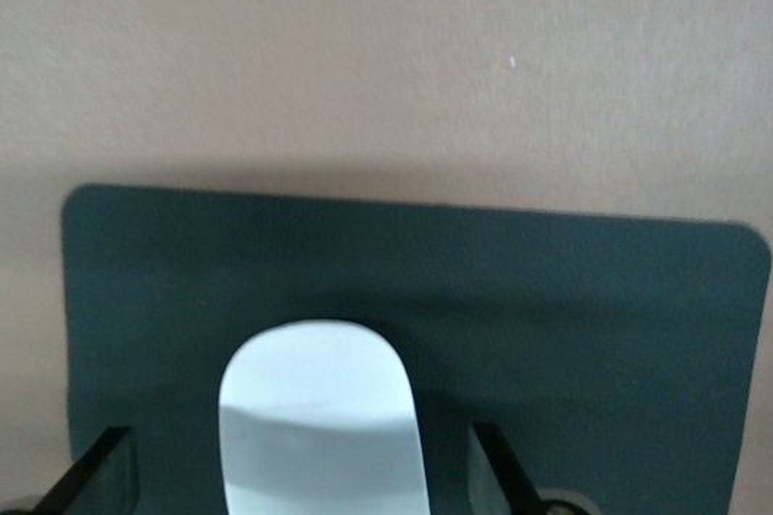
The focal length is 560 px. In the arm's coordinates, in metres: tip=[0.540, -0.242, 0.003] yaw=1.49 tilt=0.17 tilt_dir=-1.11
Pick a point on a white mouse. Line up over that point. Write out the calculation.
White mouse: at (324, 450)
Spot straight below the gripper: (305, 435)
Gap right in the picture ~ 0.007 m
Gap up in the picture ~ 0.000 m
Picture right, in the arm's axes = (cos(yaw), sin(yaw)) = (cos(1.49), sin(1.49)) = (0.081, 0.997)
Picture up, in the arm's axes = (-sin(yaw), cos(yaw)) = (-0.997, 0.081)
Move = gap right * picture right + gap up * picture up = 0.007 * (0.081, 0.997) + 0.000 * (-0.997, 0.081) = (0.001, 0.007) m
Goal = tip + move = (0.540, -0.242) + (0.001, 0.007) = (0.541, -0.235) m
Length of the move = sqrt(0.001**2 + 0.007**2) = 0.007 m
Lined up before moving (within 0.02 m)? 0.007 < 0.02, so yes
